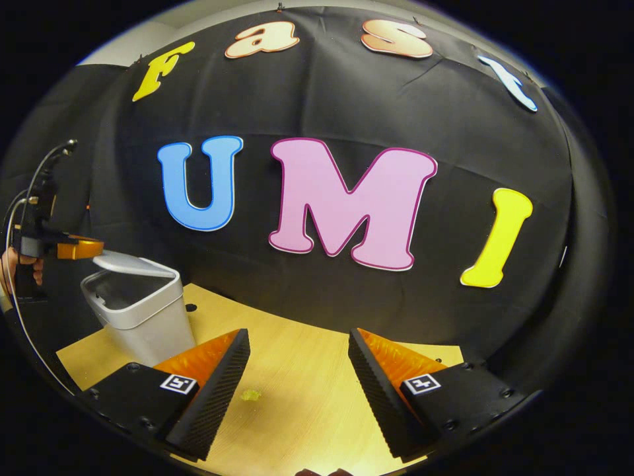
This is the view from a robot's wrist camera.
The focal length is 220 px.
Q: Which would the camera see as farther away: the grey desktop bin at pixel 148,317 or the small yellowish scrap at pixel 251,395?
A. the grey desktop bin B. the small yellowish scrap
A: B. the small yellowish scrap
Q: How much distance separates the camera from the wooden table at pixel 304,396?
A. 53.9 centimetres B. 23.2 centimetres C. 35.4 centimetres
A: C. 35.4 centimetres
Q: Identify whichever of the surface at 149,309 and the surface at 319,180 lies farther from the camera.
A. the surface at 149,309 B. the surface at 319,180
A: B. the surface at 319,180
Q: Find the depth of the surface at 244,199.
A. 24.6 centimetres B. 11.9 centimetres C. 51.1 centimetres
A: C. 51.1 centimetres
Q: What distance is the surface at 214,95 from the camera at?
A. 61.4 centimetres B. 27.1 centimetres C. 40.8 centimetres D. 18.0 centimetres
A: C. 40.8 centimetres
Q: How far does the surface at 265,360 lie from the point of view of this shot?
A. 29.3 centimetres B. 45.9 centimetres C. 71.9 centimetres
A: B. 45.9 centimetres
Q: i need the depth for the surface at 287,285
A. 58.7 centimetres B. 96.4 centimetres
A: A. 58.7 centimetres
